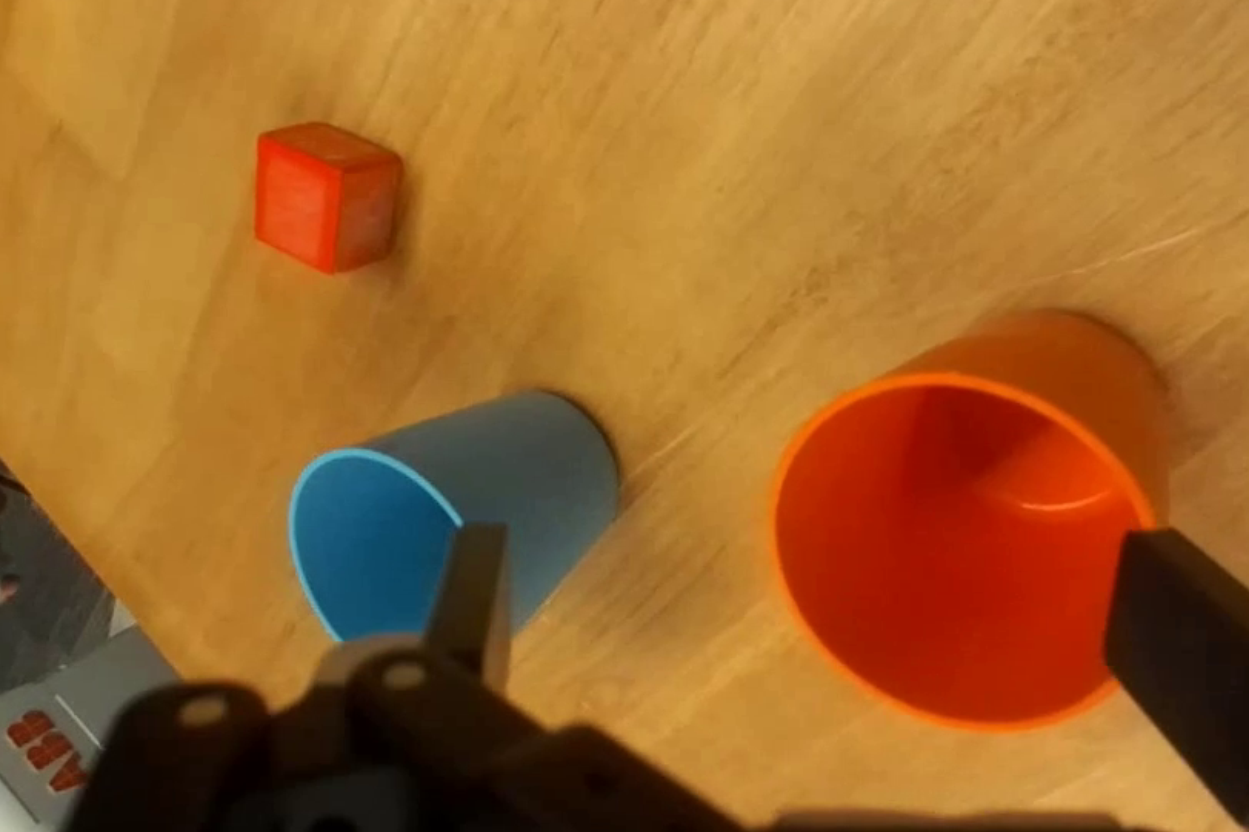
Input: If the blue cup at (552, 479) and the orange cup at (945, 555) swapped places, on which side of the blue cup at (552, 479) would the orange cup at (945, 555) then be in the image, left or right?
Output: Left.
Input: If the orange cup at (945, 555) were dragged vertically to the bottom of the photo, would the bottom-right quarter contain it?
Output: Yes.
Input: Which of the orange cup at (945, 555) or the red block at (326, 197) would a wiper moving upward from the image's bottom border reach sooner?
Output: The orange cup.
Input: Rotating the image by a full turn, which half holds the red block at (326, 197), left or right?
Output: Left.
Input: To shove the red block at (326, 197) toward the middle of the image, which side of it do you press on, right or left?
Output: Left.
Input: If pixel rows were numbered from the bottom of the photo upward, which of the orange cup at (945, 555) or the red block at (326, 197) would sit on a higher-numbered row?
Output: The red block.
